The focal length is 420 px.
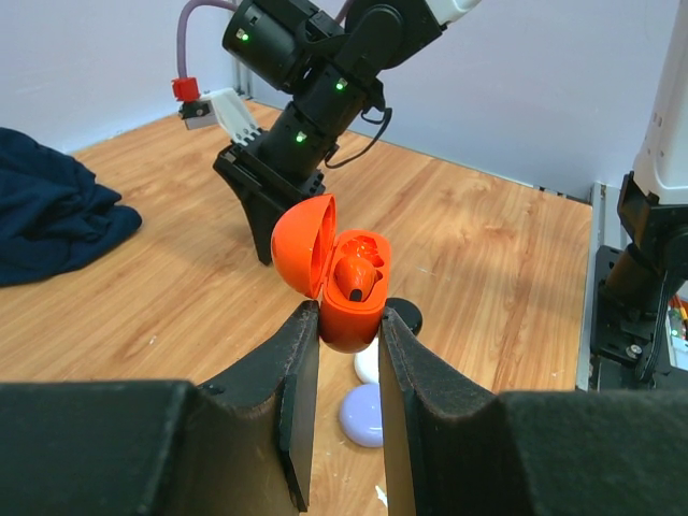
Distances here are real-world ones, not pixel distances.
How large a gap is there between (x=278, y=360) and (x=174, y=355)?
308 mm

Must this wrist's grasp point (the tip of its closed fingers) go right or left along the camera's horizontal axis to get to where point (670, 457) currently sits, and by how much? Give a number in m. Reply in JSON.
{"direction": "right", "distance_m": 0.024}

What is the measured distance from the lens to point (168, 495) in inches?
1.38

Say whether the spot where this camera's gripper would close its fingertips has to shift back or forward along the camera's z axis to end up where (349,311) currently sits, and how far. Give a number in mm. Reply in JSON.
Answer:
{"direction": "back", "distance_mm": 25}

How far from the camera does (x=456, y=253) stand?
515 mm

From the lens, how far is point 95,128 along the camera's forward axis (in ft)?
2.150

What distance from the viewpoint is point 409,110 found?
0.790 metres

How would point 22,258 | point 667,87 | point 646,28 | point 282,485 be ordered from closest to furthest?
1. point 282,485
2. point 667,87
3. point 22,258
4. point 646,28

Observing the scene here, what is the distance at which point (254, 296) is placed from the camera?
42.5 cm

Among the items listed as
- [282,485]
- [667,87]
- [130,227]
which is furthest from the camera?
[130,227]

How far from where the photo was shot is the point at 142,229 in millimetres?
489

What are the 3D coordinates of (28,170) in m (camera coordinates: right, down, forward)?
(-0.339, -0.096, 0.436)

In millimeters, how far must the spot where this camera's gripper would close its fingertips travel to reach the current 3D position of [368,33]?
243

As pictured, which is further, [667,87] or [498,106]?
[498,106]

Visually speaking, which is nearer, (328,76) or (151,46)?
(328,76)

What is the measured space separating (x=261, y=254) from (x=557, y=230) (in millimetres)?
404

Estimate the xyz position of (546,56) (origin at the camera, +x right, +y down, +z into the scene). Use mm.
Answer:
(302, -317, 640)

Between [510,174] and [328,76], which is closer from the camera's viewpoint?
[328,76]

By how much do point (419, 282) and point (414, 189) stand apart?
0.672ft

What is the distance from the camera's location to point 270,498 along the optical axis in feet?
0.233

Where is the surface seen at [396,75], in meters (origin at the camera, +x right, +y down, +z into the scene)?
(0.083, -0.340, 0.764)

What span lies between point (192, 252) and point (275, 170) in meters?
0.150

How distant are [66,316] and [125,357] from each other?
8.1 centimetres

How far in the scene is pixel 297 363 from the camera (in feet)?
0.298

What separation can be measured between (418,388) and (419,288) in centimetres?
38.8

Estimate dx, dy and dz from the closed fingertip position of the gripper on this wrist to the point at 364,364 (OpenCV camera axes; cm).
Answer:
(1.3, 6.8, 20.4)

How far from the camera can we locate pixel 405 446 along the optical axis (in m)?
0.066
